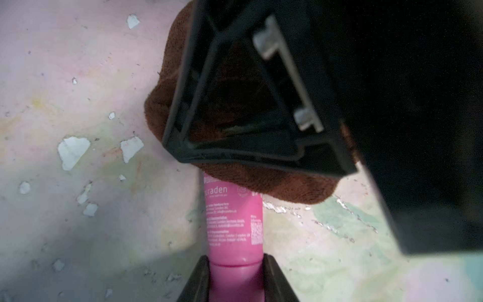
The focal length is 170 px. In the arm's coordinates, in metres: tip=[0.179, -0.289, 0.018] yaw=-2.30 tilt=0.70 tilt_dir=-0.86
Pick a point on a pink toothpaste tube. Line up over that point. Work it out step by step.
Pink toothpaste tube: at (234, 204)
Where the gripper would land: (236, 256)
Gap right in the picture ≈ -0.003 m
Gap up in the picture ≈ 0.026 m
Picture right, in the arm's axes = (cos(yaw), sin(yaw)) = (cos(-2.30), sin(-2.30)) = (-0.666, -0.746)
Picture up, in the arm's axes = (-sin(yaw), cos(yaw)) = (0.746, -0.666)
Move = gap right · picture right + gap up · picture up = -0.003 · (-0.666, -0.746) + 0.026 · (0.746, -0.666) = (0.021, -0.015) m
New position = tip + move = (0.179, -0.289) + (0.021, -0.015) = (0.200, -0.304) m
Distance to move = √(0.021² + (-0.015)²) = 0.026 m
Lined up before moving (within 0.02 m)? 0.026 ≥ 0.02, so no
